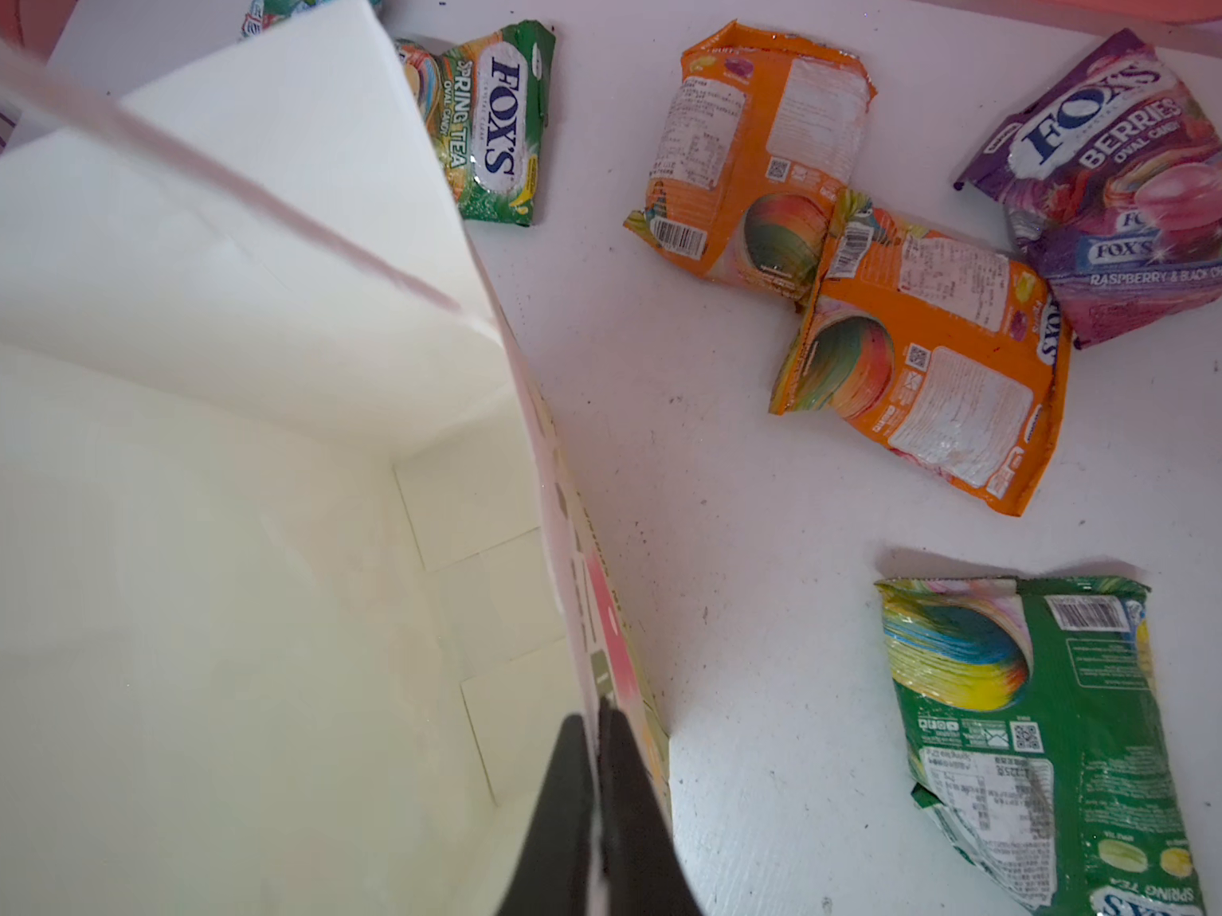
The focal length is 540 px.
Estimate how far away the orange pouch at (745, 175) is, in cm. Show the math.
Physical size ≈ 15.1 cm
Edges: (710, 280), (793, 35)
Size in the image = sqrt((793 - 710)^2 + (280 - 35)^2) = 259 px
Depth = focal length * physical size / size in the image = 540 * 15.1 / 259 = 31.5 cm
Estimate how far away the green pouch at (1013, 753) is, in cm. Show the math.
Physical size ≈ 11.8 cm
Edges: (912, 771), (1160, 727)
Size in the image = sqrt((1160 - 912)^2 + (771 - 727)^2) = 252 px
Depth = focal length * physical size / size in the image = 540 * 11.8 / 252 = 25.3 cm
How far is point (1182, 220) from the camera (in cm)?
27.6
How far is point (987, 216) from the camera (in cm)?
33.2
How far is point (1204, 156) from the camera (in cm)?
28.1
